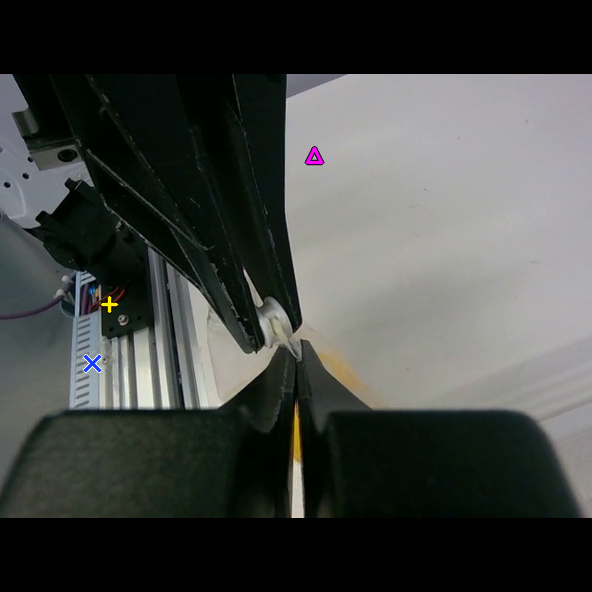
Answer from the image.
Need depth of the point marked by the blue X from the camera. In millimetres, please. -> Approximately 453 millimetres
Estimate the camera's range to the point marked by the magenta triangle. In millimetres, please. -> Approximately 551 millimetres
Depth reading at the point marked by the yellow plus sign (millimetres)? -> Approximately 480 millimetres
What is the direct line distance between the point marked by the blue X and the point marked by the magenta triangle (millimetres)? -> Approximately 423 millimetres
